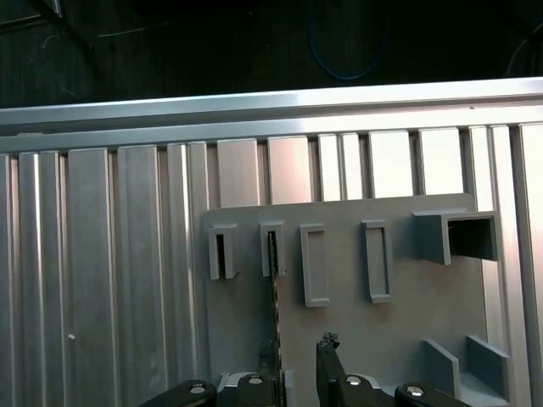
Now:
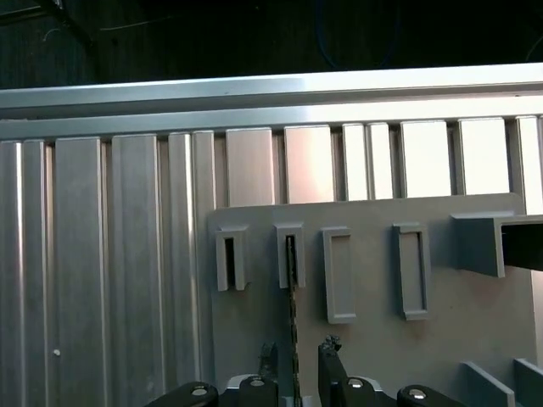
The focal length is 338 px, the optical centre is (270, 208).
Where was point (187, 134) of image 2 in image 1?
[183, 145]
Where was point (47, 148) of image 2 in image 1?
[61, 158]
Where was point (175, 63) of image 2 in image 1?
[171, 68]
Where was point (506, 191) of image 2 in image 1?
[460, 191]
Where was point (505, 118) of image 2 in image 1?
[459, 128]
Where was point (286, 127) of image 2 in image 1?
[269, 138]
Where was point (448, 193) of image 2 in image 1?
[410, 194]
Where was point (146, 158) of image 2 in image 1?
[148, 166]
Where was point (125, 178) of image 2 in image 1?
[130, 183]
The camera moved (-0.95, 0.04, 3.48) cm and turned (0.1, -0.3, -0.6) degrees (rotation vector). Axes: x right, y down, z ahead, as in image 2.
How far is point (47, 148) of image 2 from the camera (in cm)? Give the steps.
In image 1: (61, 158)
Lens distortion: small
Corrected for the turn = (61, 158) rotated by (-0.1, 0.3, 0.6) degrees = (64, 157)
Shift in x = 64 - 47 = 17 px
Pixels from centre = 64 - 270 = -206 px
Depth = (focal length · move right - pixels from centre · move ahead) / shift = (338 · (-0.95) - (-206) · 3.48) / 17 = (-321.1 - (-716.88)) / 17 = 395.78 / 17 = 23.3 cm
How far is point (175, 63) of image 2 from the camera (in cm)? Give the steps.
In image 1: (171, 68)
Lens distortion: small
Corrected for the turn = (171, 68) rotated by (-0.1, 0.3, 0.6) degrees = (174, 68)
Shift in y = 68 - 63 = 5 px, too small to triangulate
Depth by eye ≈ 103.4 cm
